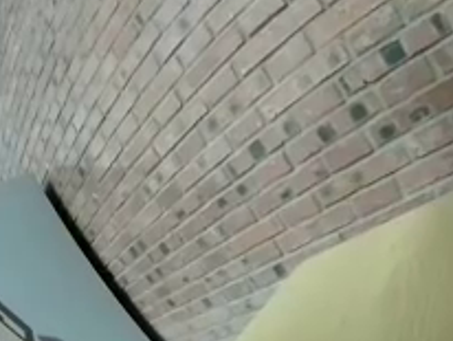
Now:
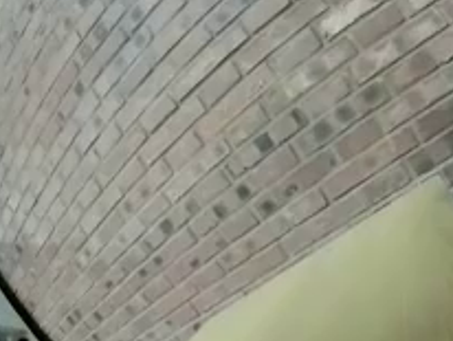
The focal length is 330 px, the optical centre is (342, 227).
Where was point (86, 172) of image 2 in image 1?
[166, 83]
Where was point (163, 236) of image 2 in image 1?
[252, 161]
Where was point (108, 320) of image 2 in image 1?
[175, 253]
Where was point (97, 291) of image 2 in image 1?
[166, 221]
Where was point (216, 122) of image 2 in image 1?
[334, 24]
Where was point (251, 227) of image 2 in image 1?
[362, 156]
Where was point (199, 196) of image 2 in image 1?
[301, 115]
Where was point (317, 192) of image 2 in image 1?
[452, 119]
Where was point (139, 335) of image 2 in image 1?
[209, 272]
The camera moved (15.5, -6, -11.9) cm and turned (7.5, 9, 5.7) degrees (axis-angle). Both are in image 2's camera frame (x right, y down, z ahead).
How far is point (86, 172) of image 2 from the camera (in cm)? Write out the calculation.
Match in image 1: (166, 83)
Lens distortion: too large to triangulate
Depth ≈ 84.2 cm
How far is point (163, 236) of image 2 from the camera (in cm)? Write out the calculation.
Match in image 1: (252, 161)
Lens distortion: too large to triangulate
Depth ≈ 87.6 cm
